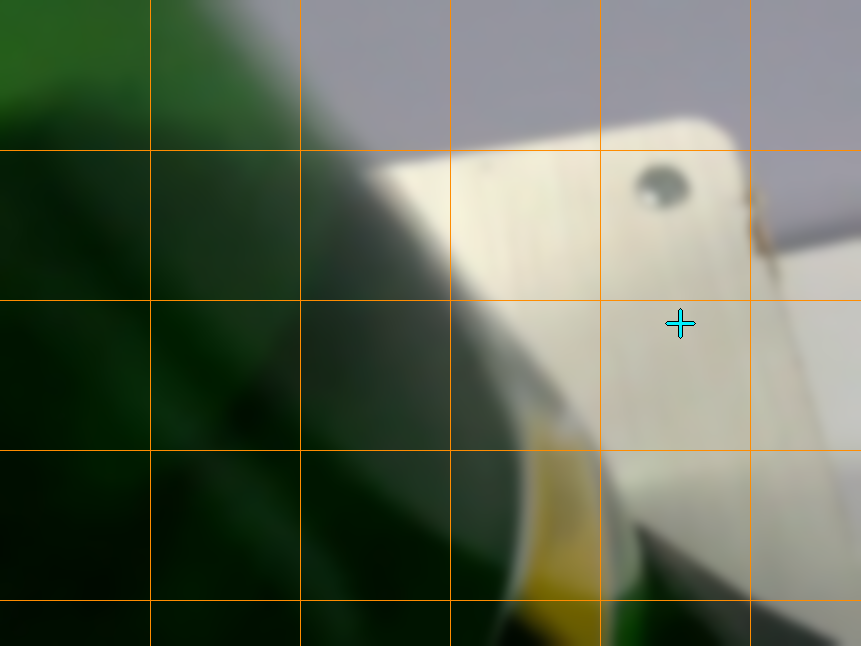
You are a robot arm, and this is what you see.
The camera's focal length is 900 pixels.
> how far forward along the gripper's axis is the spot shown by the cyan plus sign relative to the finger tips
Roughly 6.3 centimetres
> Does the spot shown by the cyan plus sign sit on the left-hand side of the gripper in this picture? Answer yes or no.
No
